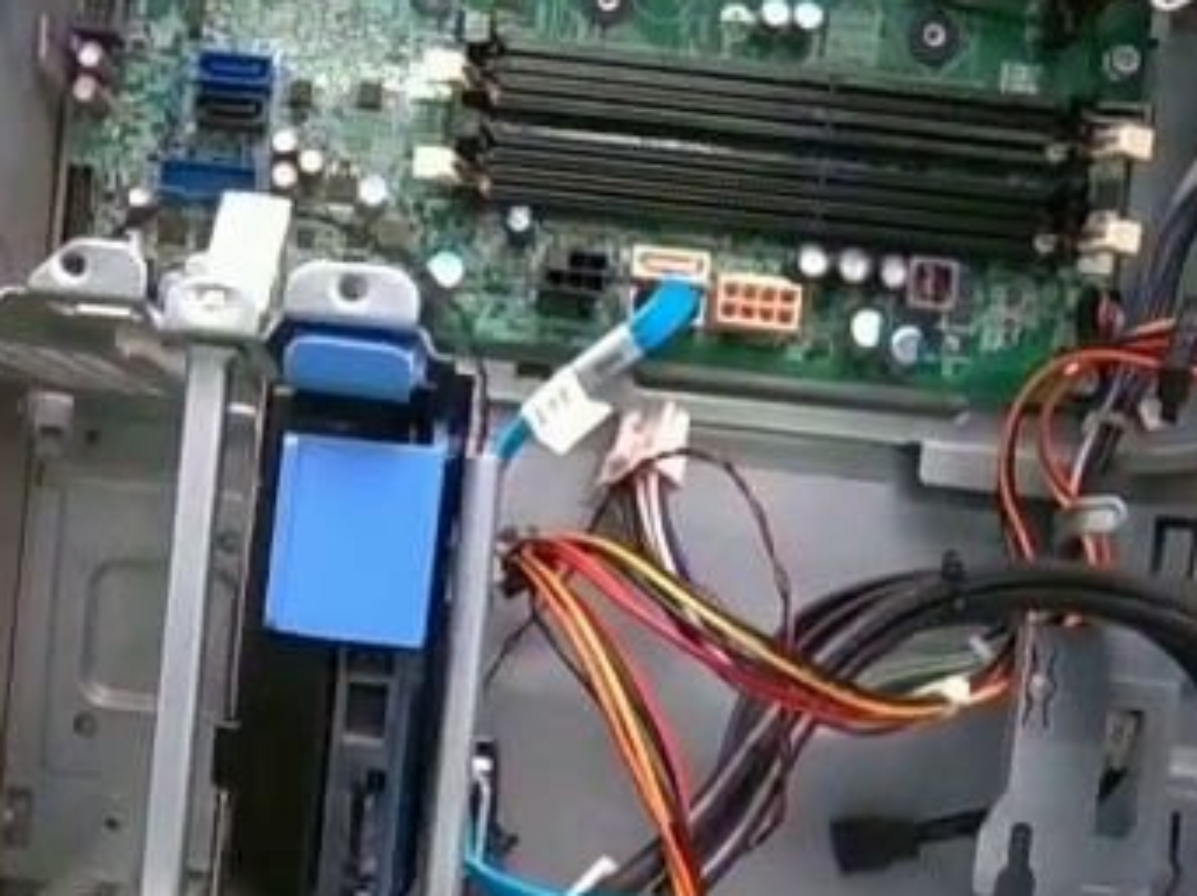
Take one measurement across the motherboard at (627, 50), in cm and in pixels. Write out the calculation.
Actual span: about 24.5 cm
Edges: (75, 24), (1145, 75)
Apparent span = sqrt((1145 - 75)^2 + (75 - 24)^2) = 1071 px
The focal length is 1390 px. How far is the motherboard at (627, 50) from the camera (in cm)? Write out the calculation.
Depth = focal length * actual span / apparent span = 1390 * 24.5 / 1071 = 31.8 cm
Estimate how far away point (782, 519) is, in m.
0.335
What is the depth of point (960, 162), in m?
0.315
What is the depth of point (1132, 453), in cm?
29.9
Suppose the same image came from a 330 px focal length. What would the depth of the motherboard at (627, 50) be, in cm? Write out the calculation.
Depth = focal length * actual span / apparent span = 330 * 24.5 / 1071 = 7.5 cm
